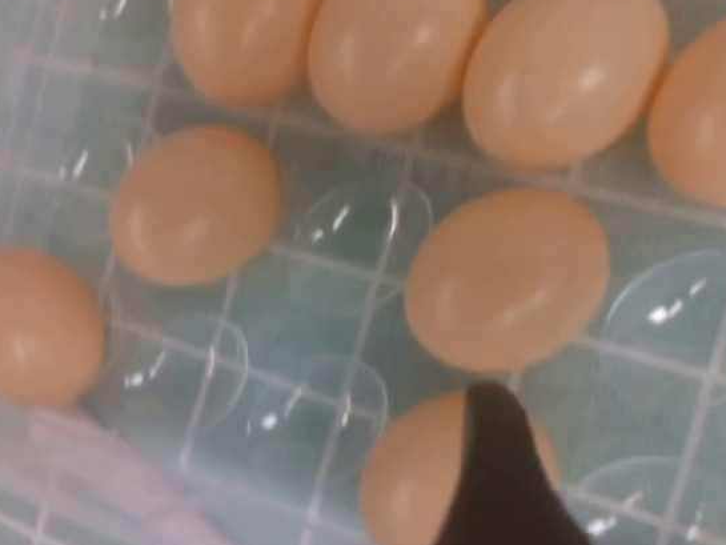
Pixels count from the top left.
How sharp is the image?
Rather soft and slightly blurry.
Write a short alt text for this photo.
Brown eggs resting in a clear plastic tray, with a dark gripper finger reaching in from the bottom.
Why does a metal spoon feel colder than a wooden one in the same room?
Metal conducts heat away from your hand faster than wood does.
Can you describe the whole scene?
Several brown eggs sit in a clear plastic holder with rounded hollows, some of which are empty. Pale lines form a grid on the greenish surface seen through the plastic. A dark, blurry finger shape comes in from the bottom edge, and a pale pinkish shape is at the lower left.
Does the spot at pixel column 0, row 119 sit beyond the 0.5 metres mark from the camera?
No
